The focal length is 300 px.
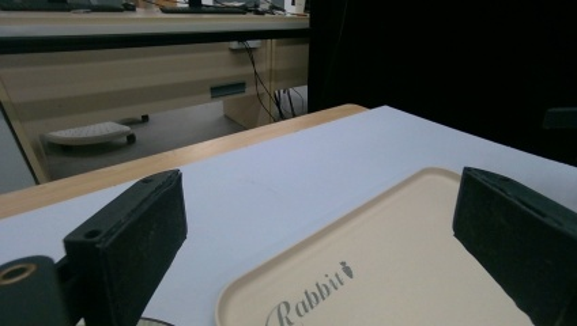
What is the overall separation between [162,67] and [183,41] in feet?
1.100

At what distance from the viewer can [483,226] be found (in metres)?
0.084

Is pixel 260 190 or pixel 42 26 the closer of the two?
pixel 260 190

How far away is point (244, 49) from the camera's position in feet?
5.033

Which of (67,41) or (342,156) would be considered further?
(67,41)

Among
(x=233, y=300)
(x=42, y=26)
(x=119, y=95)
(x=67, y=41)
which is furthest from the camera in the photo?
(x=119, y=95)

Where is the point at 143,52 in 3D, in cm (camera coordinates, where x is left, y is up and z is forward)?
(61.8, 47.4, 125.0)

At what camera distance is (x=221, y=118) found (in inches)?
85.13

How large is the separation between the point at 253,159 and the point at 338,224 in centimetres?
18.6

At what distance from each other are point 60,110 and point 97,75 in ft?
0.646

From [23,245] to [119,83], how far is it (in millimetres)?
1143

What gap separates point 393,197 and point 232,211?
0.207 metres

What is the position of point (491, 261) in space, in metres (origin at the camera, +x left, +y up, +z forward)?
(-0.056, -0.027, 0.081)

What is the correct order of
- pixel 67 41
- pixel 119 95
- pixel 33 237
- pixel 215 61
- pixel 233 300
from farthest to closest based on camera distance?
pixel 215 61, pixel 119 95, pixel 67 41, pixel 33 237, pixel 233 300

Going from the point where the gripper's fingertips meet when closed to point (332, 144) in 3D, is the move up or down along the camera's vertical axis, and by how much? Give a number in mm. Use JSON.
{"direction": "up", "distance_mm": 40}

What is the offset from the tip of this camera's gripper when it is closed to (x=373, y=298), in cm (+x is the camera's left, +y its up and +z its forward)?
(-6.3, -10.9, 14.0)

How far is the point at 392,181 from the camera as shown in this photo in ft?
1.386

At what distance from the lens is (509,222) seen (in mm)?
74

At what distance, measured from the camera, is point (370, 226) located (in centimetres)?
33.5

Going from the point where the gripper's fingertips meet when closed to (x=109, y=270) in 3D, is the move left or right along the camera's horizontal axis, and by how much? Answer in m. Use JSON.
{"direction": "left", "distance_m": 0.046}

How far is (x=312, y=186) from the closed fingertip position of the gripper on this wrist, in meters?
0.291

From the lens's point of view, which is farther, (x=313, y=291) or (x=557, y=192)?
(x=557, y=192)

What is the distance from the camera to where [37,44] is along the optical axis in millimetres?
805

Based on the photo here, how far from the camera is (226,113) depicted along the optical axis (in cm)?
223.5

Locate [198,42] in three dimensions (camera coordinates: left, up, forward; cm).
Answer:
(33.4, 44.5, 108.4)

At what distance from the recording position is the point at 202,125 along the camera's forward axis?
2046mm

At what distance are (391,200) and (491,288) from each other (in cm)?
14.2
